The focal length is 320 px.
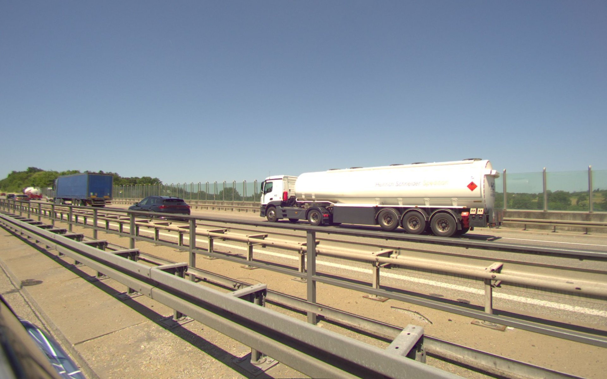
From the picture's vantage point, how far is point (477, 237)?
14083 mm

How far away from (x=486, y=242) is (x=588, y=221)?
828 cm

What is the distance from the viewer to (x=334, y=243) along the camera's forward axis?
35.8 ft

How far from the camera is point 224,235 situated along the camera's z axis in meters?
6.31

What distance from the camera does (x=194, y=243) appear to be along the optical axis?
9904 millimetres

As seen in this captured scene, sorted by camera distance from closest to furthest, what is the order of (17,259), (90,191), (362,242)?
(17,259)
(362,242)
(90,191)

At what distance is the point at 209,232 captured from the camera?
742cm

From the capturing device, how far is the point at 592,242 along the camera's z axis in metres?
13.3

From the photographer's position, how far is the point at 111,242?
9.05 metres

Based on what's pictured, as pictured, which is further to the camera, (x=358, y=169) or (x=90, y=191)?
(x=90, y=191)

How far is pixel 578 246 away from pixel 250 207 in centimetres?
2877

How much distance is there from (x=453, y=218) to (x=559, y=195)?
940 centimetres

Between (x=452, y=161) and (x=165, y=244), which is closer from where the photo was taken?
(x=165, y=244)

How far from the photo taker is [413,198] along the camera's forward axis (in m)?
14.7

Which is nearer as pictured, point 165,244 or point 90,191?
point 165,244

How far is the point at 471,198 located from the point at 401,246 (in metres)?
4.91

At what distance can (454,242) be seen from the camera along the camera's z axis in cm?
1191

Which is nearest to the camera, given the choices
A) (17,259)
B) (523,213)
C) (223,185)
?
(17,259)

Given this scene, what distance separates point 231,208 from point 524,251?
30039 mm

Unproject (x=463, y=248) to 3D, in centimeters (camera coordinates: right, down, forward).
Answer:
(548, 192, 1048)

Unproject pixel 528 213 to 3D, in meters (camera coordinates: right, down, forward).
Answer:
(8.61, 0.93, 11.81)

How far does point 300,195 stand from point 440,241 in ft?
30.1

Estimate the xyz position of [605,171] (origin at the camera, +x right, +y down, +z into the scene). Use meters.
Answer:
(16.19, -0.87, 16.65)
